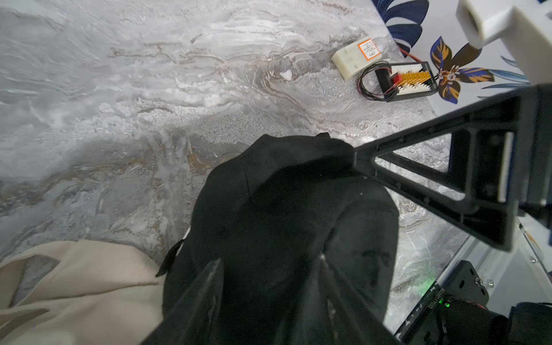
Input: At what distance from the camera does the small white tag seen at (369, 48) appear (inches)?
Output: 14.4 inches
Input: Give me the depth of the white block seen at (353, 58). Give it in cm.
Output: 34.7 centimetres
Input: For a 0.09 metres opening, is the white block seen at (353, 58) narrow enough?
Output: Yes
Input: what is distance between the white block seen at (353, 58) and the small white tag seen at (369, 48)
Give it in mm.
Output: 49 millimetres
